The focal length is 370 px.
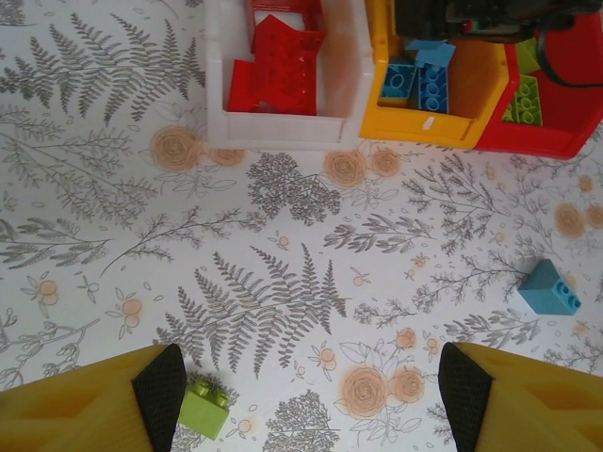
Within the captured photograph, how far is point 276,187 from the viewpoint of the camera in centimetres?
31.6

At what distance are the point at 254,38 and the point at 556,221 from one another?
356mm

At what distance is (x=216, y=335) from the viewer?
0.280 meters

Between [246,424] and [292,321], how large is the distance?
8.2 cm

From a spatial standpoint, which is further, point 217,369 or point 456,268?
point 456,268

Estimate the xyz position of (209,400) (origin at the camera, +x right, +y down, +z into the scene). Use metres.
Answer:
(-0.063, 0.116, 0.243)

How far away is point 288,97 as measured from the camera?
295 mm

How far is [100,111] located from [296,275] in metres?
0.205

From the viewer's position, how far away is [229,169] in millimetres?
308

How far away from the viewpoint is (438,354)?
0.323 meters

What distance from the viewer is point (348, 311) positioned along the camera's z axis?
0.310 metres

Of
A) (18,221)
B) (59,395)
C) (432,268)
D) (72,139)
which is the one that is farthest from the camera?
(432,268)

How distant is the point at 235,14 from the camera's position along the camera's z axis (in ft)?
1.103

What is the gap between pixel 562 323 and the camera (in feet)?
1.195

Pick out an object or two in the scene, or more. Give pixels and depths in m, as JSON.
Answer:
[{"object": "red rectangular plastic bin", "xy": [542, 144], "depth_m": 0.357}, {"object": "loose lime green brick", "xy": [204, 406], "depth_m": 0.240}]

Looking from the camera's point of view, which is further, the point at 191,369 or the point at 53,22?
the point at 53,22

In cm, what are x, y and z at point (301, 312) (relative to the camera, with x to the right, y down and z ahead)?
(-0.3, 7.0, 30.0)

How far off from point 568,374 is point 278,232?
0.250 metres
